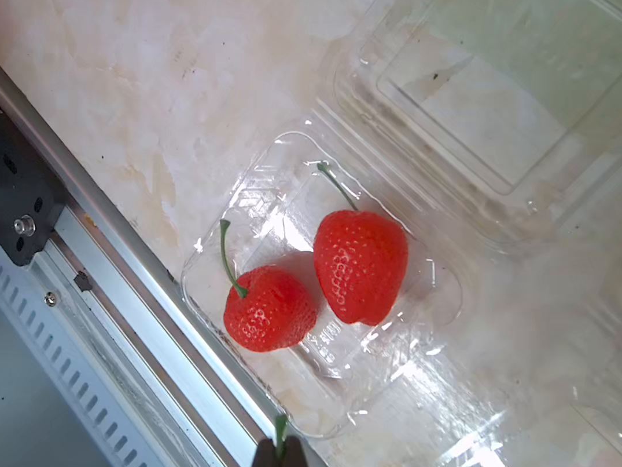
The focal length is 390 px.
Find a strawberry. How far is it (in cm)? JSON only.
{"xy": [359, 239], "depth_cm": 14.9}
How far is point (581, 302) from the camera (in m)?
0.151
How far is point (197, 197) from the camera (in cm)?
21.4
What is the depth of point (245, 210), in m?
0.204
